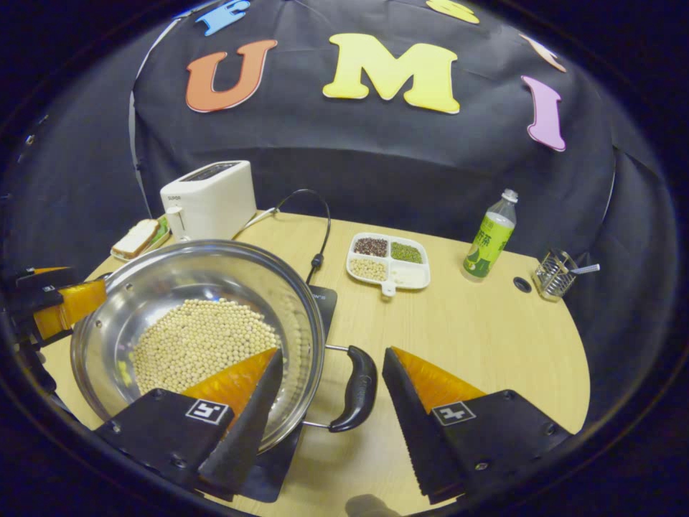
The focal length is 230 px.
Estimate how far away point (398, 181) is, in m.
0.561
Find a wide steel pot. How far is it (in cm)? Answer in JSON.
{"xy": [204, 270], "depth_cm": 24.0}
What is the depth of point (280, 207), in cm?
61.9
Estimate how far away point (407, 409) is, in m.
0.086
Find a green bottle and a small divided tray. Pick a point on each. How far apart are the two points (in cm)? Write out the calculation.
Green bottle: pixel (498, 223), depth ~ 32.7 cm
Small divided tray: pixel (405, 273), depth ~ 40.1 cm
Offset across the image ~ 19.2 cm
Depth offset = 40.1 - 32.7 = 7.4 cm
Distance = sqrt(offset across the image**2 + depth offset**2) = sqrt(19.2**2 + 7.4**2) = 20.6 cm
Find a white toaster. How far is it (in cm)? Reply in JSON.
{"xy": [207, 198], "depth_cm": 34.5}
